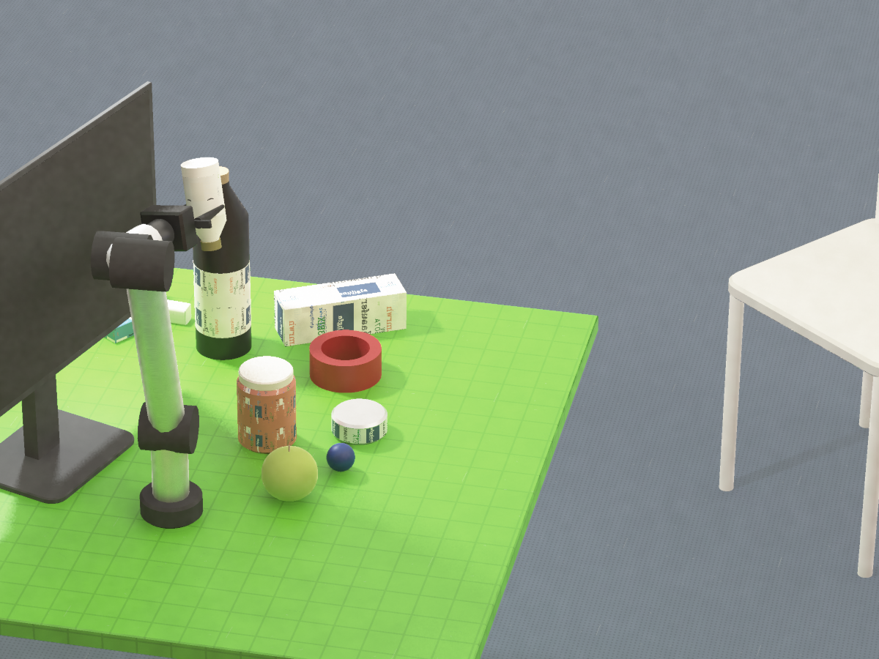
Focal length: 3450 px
How far into the scene is the ball at (340, 457), counting from the camera? Give it in m. -> 5.10
Report the depth value at the plug at (179, 312). Give it in m. -> 5.49
Can you tell how far the bottle at (205, 197) is from the camera? Give it in m. -> 5.06
The point at (39, 403) — depth? Give it in m. -> 5.09
